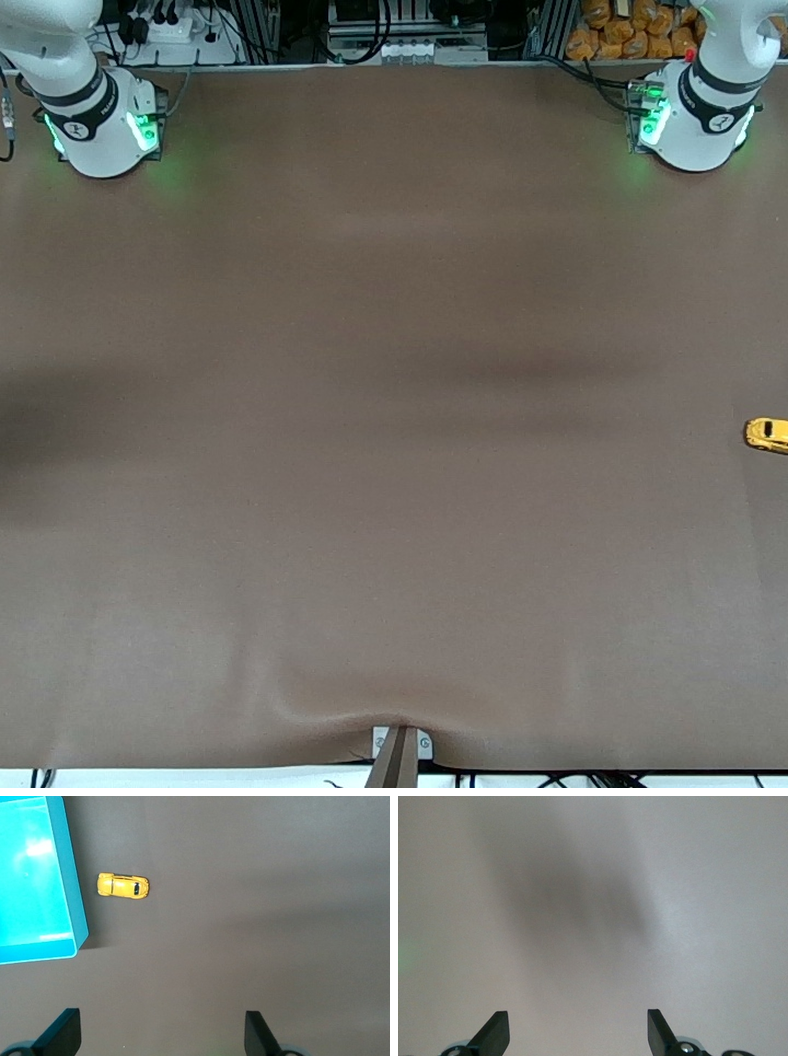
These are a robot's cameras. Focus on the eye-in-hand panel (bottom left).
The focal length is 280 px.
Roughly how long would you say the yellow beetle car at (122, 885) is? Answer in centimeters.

10.7 centimeters

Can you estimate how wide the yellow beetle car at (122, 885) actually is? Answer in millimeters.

43 millimeters

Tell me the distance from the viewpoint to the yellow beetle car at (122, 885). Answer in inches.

22.3 inches

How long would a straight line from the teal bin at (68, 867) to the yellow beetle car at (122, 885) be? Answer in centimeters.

10.6 centimeters

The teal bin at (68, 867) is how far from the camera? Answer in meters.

0.537 meters

